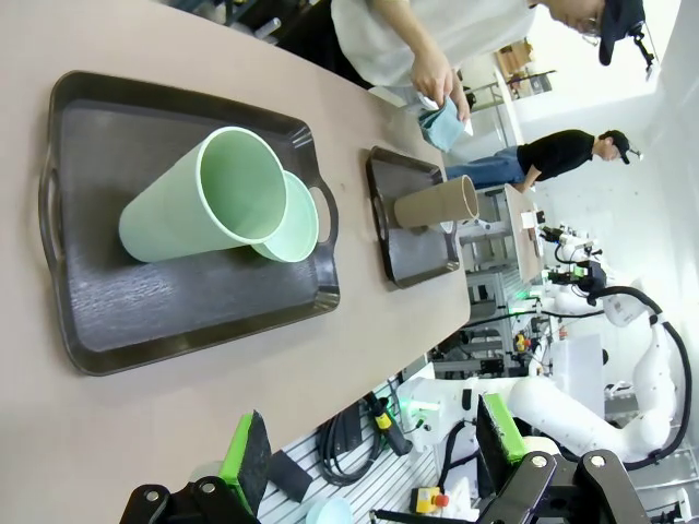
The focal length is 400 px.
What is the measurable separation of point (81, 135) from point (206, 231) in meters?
0.201

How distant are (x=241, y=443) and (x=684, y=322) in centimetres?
472.9

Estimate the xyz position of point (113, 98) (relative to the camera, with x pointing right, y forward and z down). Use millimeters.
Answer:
(-247, 335, -177)

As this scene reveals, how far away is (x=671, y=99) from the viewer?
9.438ft

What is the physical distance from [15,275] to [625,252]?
15.654ft

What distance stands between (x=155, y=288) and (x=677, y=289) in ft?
15.546

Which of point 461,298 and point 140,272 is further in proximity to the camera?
point 461,298

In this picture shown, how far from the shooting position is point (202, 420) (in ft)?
1.275

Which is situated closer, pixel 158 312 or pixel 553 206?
pixel 158 312

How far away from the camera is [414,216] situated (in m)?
0.784

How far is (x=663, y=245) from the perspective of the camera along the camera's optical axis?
3.372 metres

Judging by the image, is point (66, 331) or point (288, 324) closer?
point (66, 331)

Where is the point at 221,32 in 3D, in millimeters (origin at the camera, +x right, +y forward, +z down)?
(-185, 478, -339)

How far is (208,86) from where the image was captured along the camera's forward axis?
45.2 cm

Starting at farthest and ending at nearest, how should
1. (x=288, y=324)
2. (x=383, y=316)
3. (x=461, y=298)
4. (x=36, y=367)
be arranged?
(x=461, y=298), (x=383, y=316), (x=288, y=324), (x=36, y=367)

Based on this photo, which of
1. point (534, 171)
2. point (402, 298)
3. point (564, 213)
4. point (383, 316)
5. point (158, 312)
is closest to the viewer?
point (158, 312)

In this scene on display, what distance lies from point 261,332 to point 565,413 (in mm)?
774

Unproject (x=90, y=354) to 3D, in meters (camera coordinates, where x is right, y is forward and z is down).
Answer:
(-0.230, 0.294, 0.076)

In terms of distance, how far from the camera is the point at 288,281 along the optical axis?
1.739 feet

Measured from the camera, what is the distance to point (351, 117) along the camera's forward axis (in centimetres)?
73.8

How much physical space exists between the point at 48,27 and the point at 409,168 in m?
0.796

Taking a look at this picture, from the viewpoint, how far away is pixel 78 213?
30.3 centimetres

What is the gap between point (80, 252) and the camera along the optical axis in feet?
0.989
